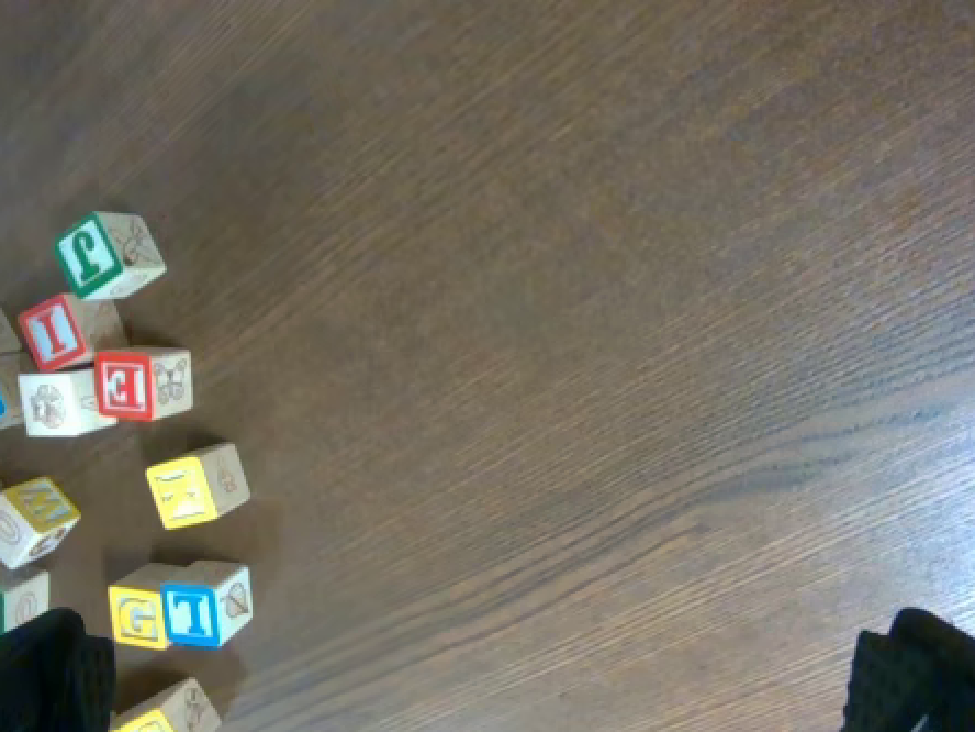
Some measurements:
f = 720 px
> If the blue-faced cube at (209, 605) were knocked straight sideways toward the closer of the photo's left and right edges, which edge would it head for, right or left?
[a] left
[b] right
[a]
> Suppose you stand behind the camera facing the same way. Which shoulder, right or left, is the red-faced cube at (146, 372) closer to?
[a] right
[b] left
[b]
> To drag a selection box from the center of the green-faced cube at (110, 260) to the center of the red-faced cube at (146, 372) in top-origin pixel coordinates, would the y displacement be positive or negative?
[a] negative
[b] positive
[b]
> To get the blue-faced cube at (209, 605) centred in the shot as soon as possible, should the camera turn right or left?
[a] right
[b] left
[b]
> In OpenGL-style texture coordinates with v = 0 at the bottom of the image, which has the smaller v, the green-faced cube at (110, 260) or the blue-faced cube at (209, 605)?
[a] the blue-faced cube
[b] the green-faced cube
[a]
